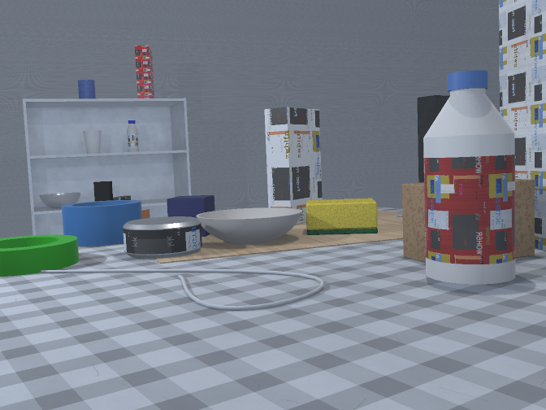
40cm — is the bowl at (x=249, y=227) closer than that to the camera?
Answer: Nope
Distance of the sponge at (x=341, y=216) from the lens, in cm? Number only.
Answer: 71.2
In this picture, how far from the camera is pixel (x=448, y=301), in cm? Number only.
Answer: 39.0
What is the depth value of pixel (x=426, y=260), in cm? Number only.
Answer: 46.8
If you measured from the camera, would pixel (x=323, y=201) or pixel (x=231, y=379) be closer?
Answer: pixel (x=231, y=379)
